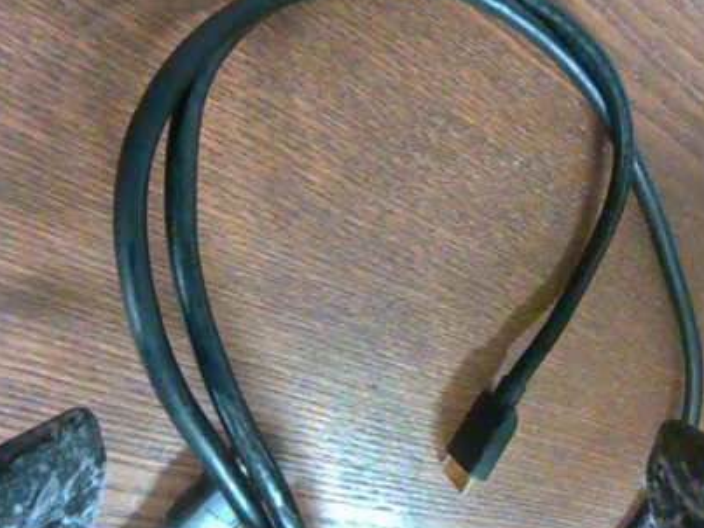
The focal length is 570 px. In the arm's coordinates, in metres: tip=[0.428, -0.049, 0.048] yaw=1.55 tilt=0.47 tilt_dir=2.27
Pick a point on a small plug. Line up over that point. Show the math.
Small plug: pixel (484, 434)
Going straight down, the gripper lands at: (305, 342)
Error right in the image ≈ 0.050 m
Error up in the image ≈ -0.031 m
Image right, in the arm's axes = (cos(yaw), sin(yaw)) = (cos(1.55), sin(1.55)) = (0.021, 1.000)
Image up, in the arm's axes = (-sin(yaw), cos(yaw)) = (-1.000, 0.021)
Move = error right · image right + error up · image up = 0.050 · (0.021, 1.000) + (-0.031) · (-1.000, 0.021) = (0.032, 0.049) m
Goal = tip + move = (0.428, -0.049) + (0.032, 0.049) = (0.460, 0.000) m
Length of the move = √(0.032² + 0.049²) = 0.059 m
Lined up before the move (within 0.02 m)? 0.059 ≥ 0.02, so no
